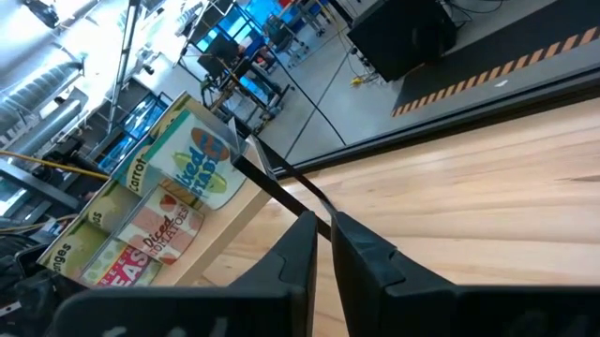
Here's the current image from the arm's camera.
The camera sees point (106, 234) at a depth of 38 cm.
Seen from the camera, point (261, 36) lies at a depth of 485 cm.
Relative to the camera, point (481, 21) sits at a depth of 216 cm.
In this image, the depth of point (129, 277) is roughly 30 cm.
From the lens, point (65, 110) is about 439 cm away.
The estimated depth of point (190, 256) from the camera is 27 cm.
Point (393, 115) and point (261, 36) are 338 cm apart.
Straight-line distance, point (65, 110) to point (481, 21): 522 cm.
